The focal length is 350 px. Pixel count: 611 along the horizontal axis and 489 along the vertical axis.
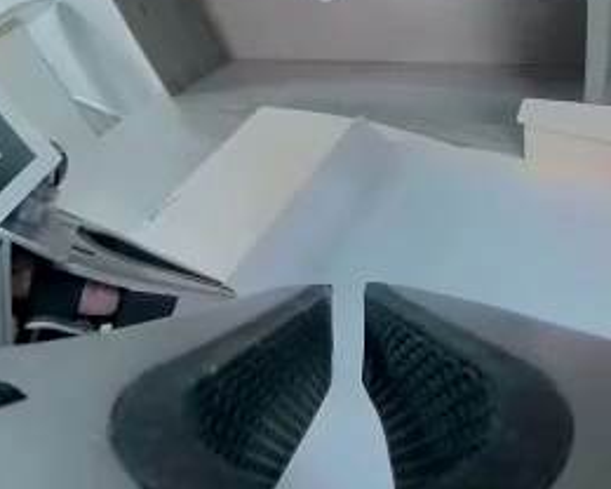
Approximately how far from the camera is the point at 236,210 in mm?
316

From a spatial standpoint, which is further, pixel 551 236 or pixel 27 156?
pixel 551 236

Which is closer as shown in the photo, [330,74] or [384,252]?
[384,252]

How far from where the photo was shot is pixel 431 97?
0.31m

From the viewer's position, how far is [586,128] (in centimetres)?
15.4

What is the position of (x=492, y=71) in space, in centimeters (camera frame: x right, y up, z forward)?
(19.0, 16.3, 29.4)

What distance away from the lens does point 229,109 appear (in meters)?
0.46

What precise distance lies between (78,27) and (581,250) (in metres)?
1.59

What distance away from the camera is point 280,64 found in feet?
1.62

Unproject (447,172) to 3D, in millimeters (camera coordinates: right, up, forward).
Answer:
(105, 49, 246)

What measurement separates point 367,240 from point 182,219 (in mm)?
184

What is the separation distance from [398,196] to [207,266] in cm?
15.8

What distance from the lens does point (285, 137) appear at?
34.8cm

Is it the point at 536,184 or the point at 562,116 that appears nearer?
the point at 562,116

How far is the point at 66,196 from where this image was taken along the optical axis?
1.606 ft

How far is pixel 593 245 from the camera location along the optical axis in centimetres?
17.3

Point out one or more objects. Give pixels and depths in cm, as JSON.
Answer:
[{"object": "sheet", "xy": [473, 217], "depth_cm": 21.9}]

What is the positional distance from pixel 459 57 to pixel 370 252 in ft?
0.80
